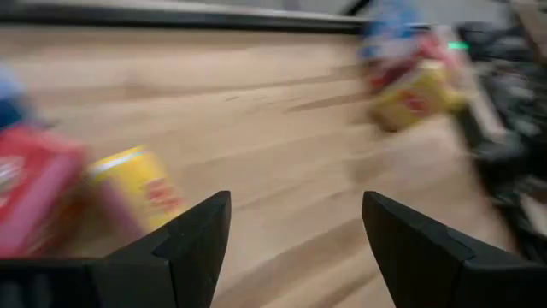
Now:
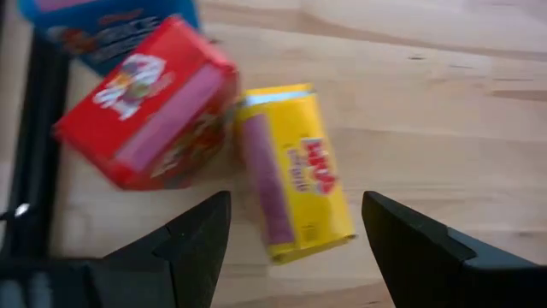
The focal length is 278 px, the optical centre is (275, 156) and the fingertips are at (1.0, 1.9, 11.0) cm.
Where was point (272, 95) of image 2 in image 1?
[116, 160]
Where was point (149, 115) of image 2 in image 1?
[19, 201]
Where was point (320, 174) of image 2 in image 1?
[162, 202]
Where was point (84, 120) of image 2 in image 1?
out of view
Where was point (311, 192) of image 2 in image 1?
[159, 215]
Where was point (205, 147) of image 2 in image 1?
[72, 215]
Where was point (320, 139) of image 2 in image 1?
[159, 179]
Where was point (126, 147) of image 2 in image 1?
[3, 231]
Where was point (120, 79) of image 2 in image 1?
out of view
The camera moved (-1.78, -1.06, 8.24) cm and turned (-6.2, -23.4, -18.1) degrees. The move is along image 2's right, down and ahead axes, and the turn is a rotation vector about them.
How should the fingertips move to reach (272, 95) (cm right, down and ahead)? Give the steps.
In image 1: (116, 160)
Lens distortion: small, but the point shifts too little to triangulate reliably
Estimated depth ≈ 12.7 cm
Right of the camera = (x - centre x) · depth / focal length = (272 - 275) · 12.7 / 278 = -0.1 cm
Down from the camera = (y - centre y) · depth / focal length = (95 - 156) · 12.7 / 278 = -2.8 cm
Offset = (right, down, depth) - fingertips = (-0.1, -2.8, 12.7) - (1.0, 1.9, 11.0) = (-1.1, -4.7, 1.7) cm
Between the fingers? no
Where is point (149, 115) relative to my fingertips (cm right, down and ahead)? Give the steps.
In image 1: (19, 201)
Lens distortion: small, but the point shifts too little to triangulate reliably
Estimated depth ≈ 11.5 cm
Right of the camera = (x - centre x) · depth / focal length = (149 - 275) · 11.5 / 278 = -5.2 cm
Down from the camera = (y - centre y) · depth / focal length = (115 - 156) · 11.5 / 278 = -1.7 cm
Offset = (right, down, depth) - fingertips = (-5.2, -1.7, 11.5) - (1.0, 1.9, 11.0) = (-6.2, -3.6, 0.5) cm
Between the fingers? no
